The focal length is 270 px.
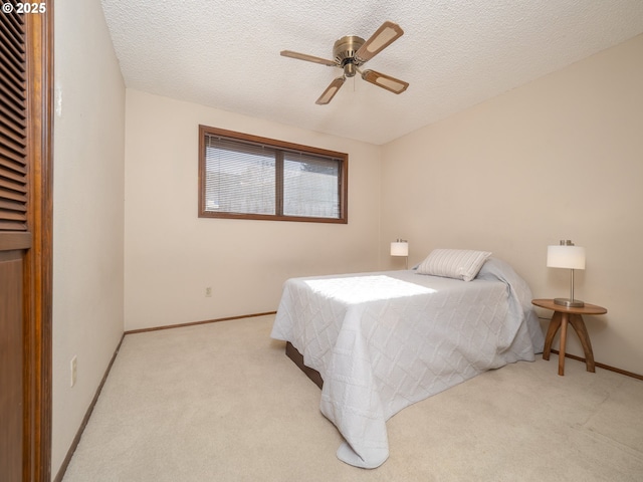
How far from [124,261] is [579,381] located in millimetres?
3985

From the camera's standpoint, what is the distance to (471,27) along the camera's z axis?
1.88 metres

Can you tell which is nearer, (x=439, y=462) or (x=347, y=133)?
(x=439, y=462)

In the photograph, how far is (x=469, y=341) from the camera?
1.89 metres

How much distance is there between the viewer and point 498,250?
9.20 ft

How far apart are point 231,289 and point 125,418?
184 centimetres

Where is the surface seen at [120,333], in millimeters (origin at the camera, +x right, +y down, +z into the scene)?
(-1878, 866, 2482)

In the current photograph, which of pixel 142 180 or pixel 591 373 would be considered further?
pixel 142 180

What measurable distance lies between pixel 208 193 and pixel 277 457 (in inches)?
108

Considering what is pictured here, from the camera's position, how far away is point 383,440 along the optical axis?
123 centimetres

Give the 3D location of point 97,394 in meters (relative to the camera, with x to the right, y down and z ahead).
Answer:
(-1.37, 0.94, 1.63)

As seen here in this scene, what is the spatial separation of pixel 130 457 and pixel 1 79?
1.47 meters

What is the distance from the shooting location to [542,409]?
1.55 m

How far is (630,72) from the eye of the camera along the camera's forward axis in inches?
78.7

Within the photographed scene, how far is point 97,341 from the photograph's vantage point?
1.67m

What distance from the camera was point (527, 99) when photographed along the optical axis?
2564 mm

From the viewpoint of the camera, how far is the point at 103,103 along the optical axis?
1.81 metres

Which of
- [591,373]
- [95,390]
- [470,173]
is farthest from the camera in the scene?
[470,173]

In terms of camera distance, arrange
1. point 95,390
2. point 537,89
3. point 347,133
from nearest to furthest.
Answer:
point 95,390
point 537,89
point 347,133

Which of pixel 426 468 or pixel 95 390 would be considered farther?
pixel 95 390

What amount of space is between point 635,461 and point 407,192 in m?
3.18

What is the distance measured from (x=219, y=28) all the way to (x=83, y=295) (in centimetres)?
195

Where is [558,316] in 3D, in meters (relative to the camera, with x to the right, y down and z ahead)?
(1.92, 0.61, 2.16)
